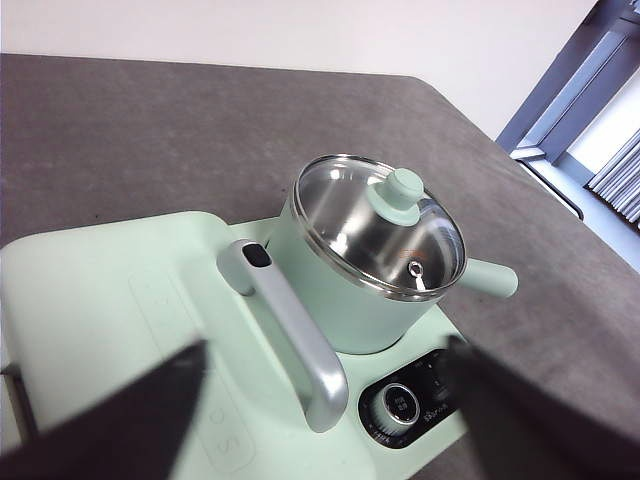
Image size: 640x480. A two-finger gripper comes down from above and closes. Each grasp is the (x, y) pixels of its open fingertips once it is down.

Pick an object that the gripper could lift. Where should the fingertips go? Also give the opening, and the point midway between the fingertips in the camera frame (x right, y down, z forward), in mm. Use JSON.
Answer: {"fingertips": [[233, 339], [330, 338]], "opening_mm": 71, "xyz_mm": [-30, 68, 315]}

